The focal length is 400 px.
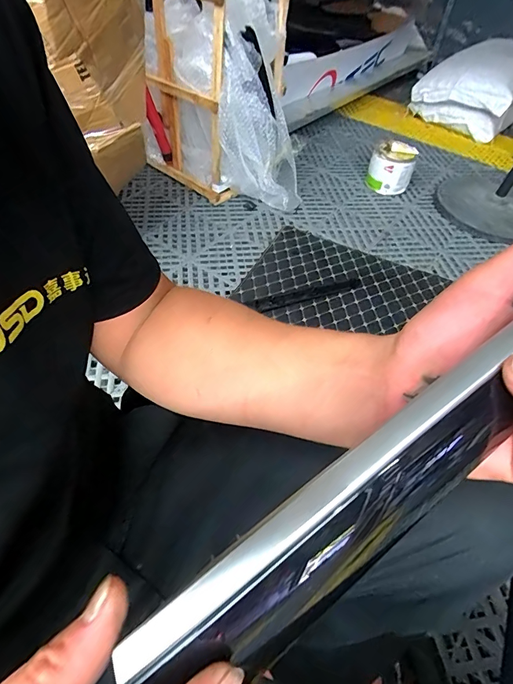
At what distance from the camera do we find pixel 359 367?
0.725 ft

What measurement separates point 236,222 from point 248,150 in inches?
9.31

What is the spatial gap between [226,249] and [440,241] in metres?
0.821

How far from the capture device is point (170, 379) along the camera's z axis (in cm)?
29.9

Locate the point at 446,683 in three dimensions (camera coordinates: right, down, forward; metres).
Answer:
(0.294, 0.531, 0.613)

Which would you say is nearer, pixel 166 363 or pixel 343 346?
pixel 343 346

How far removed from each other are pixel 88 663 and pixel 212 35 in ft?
4.649

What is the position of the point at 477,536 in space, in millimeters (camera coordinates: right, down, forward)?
(155, 137, 278)

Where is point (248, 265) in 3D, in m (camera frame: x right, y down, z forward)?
(-0.025, -0.240, 1.248)

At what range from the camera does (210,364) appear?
278 mm

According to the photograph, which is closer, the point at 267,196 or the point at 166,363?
the point at 166,363

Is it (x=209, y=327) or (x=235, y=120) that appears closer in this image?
(x=209, y=327)

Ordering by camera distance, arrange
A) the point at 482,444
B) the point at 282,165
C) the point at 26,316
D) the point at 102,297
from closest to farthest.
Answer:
the point at 482,444, the point at 26,316, the point at 102,297, the point at 282,165

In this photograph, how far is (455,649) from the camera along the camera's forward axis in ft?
2.117

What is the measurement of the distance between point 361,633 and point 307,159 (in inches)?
70.59

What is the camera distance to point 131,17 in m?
0.844

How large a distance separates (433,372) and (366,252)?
1237 millimetres

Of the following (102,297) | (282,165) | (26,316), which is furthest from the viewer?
(282,165)

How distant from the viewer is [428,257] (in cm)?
135.9

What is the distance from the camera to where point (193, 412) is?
30.2 cm

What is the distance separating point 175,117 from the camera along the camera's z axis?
1413 mm

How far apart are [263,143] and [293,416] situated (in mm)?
1298

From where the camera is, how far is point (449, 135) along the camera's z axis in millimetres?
2337
